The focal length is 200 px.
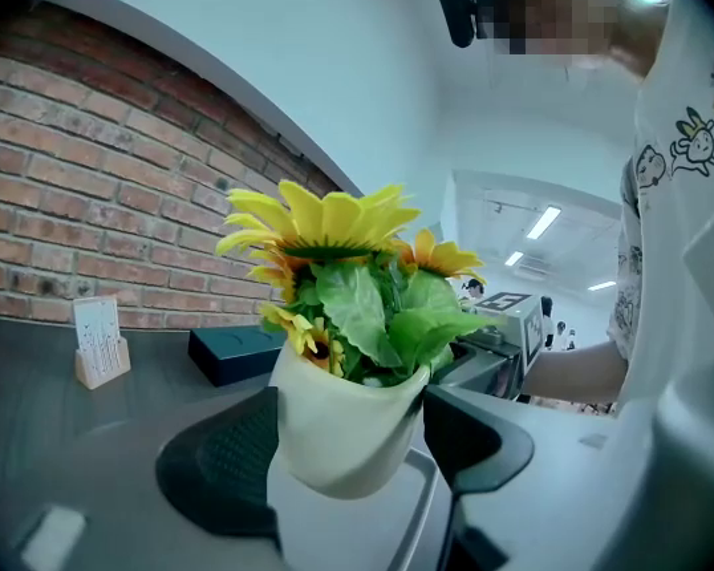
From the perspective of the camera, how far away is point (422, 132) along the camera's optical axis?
121.2cm

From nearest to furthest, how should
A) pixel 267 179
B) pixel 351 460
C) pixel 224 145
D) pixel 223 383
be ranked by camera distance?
1. pixel 351 460
2. pixel 223 383
3. pixel 224 145
4. pixel 267 179

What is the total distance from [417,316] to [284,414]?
9.1cm

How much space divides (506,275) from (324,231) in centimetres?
640.0

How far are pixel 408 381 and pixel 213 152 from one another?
2.167ft

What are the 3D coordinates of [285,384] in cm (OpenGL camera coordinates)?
(-3.8, -5.3, -9.6)

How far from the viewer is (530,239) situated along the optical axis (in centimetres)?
328.6

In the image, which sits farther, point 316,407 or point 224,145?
point 224,145

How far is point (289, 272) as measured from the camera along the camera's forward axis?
0.340 ft

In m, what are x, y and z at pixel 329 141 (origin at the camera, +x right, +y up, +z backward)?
(-0.086, 0.475, -0.582)

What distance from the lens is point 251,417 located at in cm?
7.6

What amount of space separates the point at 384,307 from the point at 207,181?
59.9 centimetres

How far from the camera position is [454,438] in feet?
0.25

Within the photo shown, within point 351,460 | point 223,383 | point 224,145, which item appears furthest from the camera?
point 224,145

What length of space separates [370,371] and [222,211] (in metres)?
0.61

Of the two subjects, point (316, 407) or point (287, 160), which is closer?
point (316, 407)

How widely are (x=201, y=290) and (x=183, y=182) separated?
296mm

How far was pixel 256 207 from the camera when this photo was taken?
0.286 feet

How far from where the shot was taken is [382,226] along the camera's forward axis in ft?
0.32

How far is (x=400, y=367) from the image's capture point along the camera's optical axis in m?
0.10

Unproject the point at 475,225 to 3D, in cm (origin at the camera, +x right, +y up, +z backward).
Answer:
(245.9, 127.0, -377.8)

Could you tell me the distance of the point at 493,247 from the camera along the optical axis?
444.5cm

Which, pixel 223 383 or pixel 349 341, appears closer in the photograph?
pixel 349 341
